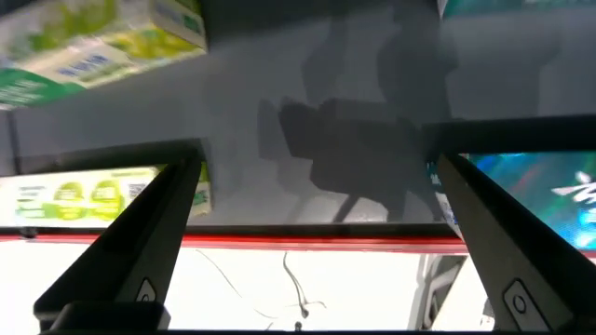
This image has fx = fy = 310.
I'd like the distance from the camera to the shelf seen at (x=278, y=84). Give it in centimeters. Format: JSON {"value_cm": 19.2}
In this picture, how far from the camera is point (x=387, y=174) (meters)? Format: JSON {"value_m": 0.176}
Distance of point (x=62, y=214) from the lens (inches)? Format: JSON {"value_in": 7.6}
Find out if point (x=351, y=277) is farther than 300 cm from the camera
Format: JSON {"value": false}
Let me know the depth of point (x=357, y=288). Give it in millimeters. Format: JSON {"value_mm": 1073}
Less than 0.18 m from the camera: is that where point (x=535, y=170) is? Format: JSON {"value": true}
